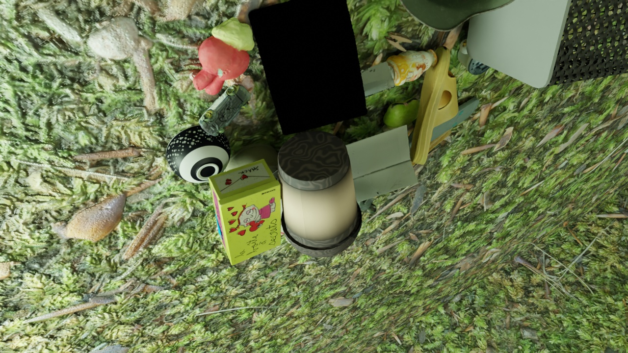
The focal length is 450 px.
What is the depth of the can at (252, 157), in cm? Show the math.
Edge pixels: (229, 160), (277, 167)
Real span ~ 10.4 cm
Apparent span = sqrt((277 - 229)**2 + (167 - 160)**2) = 49 px
Distance from the camera = focal length * real span / apparent span = 450 * 10.4 / 49 = 95.5 cm
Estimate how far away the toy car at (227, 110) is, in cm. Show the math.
Edge pixels: (243, 86), (205, 131)
Real span ~ 10.7 cm
Apparent span = sqrt((243 - 205)**2 + (131 - 86)**2) = 59 px
Distance from the camera = focal length * real span / apparent span = 450 * 10.7 / 59 = 81.6 cm
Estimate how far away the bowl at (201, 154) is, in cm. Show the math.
Edge pixels: (165, 154), (230, 154)
Real span ~ 12.3 cm
Apparent span = 230 - 165 = 65 px
Distance from the camera = focal length * real span / apparent span = 450 * 12.3 / 65 = 85.2 cm
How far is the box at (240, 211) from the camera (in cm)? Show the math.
Edge pixels: (235, 168), (263, 252)
Real span ~ 17.9 cm
Apparent span = sqrt((263 - 235)**2 + (252 - 168)**2) = 89 px
Distance from the camera = focal length * real span / apparent span = 450 * 17.9 / 89 = 90.5 cm
